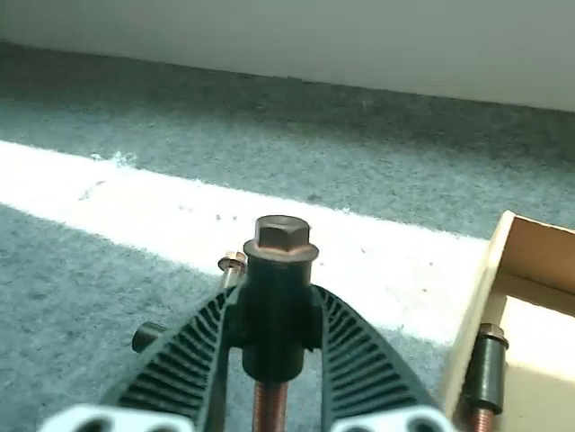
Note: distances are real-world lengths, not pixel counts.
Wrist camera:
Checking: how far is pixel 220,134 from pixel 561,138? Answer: 30.4 centimeters.
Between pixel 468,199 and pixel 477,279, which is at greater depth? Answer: Pixel 468,199.
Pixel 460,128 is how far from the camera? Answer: 37.0 centimeters.
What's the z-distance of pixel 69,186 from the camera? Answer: 34.2 centimeters.
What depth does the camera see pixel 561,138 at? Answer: 35.2 centimeters.
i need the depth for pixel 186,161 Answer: 35.8 centimeters.
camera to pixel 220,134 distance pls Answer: 38.4 centimeters.
